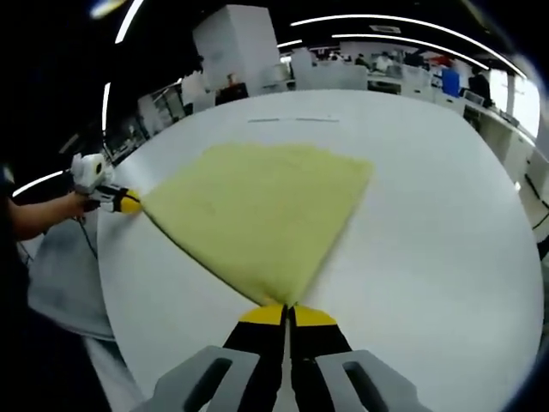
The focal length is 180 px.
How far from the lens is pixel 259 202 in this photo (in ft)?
0.655

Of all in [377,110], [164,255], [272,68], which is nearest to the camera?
[164,255]

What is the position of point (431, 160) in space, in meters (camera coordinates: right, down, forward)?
(0.234, -0.094, 0.206)

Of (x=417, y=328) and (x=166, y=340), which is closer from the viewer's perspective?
(x=417, y=328)

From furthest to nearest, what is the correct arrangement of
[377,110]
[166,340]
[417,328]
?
[377,110] > [166,340] > [417,328]

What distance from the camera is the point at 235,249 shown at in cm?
16.4

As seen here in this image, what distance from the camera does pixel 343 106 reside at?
1.522 ft

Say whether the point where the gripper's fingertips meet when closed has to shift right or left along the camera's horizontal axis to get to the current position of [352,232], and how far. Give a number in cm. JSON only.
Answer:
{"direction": "right", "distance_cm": 5.0}

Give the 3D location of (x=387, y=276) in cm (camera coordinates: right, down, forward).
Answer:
(7.9, 4.3, 11.8)

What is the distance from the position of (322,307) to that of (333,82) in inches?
44.49

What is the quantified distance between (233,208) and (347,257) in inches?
5.33

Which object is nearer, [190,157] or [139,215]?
[139,215]

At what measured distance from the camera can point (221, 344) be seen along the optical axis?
0.366 feet

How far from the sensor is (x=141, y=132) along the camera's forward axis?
351.3 centimetres

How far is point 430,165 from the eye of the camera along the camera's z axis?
0.199m

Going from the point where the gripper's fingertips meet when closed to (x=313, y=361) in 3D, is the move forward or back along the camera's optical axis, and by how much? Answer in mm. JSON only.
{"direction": "back", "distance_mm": 75}

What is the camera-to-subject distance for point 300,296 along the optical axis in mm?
126

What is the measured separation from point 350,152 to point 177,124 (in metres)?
1.325

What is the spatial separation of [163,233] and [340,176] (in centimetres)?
25.0

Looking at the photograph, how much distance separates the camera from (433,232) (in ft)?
0.426

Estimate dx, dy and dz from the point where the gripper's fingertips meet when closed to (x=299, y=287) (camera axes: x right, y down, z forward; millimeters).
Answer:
(1, -6, 0)

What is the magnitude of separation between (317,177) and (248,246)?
4.53 inches

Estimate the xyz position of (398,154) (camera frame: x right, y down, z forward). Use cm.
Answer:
(17.8, -10.0, 22.9)

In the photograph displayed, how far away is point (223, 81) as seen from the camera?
2245 millimetres

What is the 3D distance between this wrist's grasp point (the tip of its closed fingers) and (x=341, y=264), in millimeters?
41

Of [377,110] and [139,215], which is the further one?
[377,110]

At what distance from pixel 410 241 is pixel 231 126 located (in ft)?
1.888
